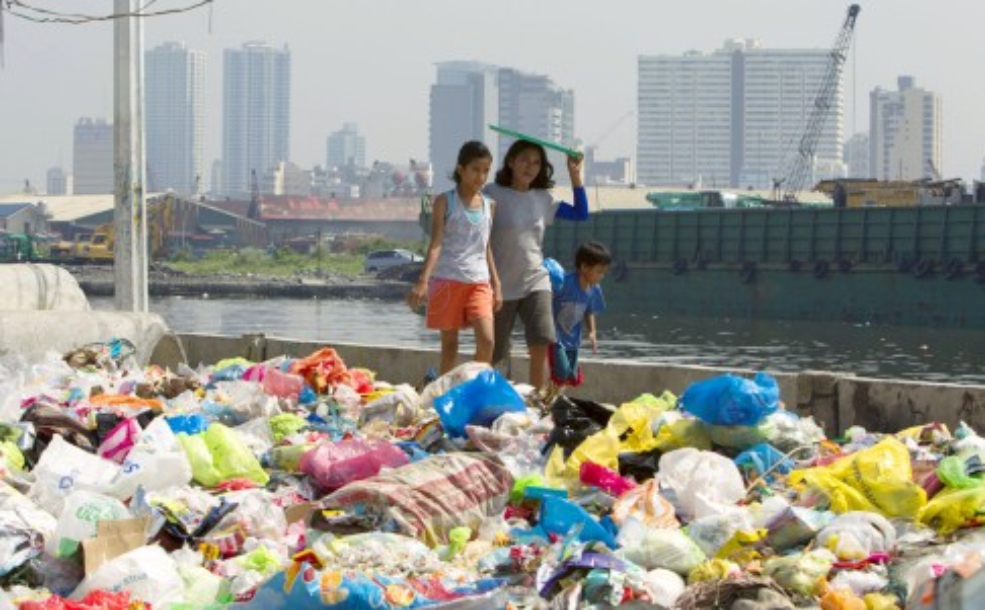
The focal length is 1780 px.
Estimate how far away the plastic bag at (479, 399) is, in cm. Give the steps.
Edges: (440, 420), (514, 387)
Physical size: about 31.2 cm
Apparent size = sqrt((514 - 440)^2 + (420 - 387)^2) = 81 px
Depth = focal length * physical size / apparent size = 1780 * 31.2 / 81 = 685.6 cm
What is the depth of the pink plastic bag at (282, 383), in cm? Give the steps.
Edges: (262, 378), (301, 390)
Physical size: about 19.1 cm
Apparent size = sqrt((301 - 262)^2 + (390 - 378)^2) = 41 px
Depth = focal length * physical size / apparent size = 1780 * 19.1 / 41 = 829.2 cm
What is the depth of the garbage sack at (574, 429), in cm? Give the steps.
Edges: (548, 408), (608, 421)
Physical size: about 22.8 cm
Apparent size = sqrt((608 - 548)^2 + (421 - 408)^2) = 61 px
Depth = focal length * physical size / apparent size = 1780 * 22.8 / 61 = 665.3 cm
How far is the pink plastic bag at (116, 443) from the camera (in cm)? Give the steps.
Edges: (135, 418), (105, 459)
Physical size: about 18.4 cm
Apparent size = sqrt((135 - 105)^2 + (459 - 418)^2) = 51 px
Depth = focal length * physical size / apparent size = 1780 * 18.4 / 51 = 642.2 cm
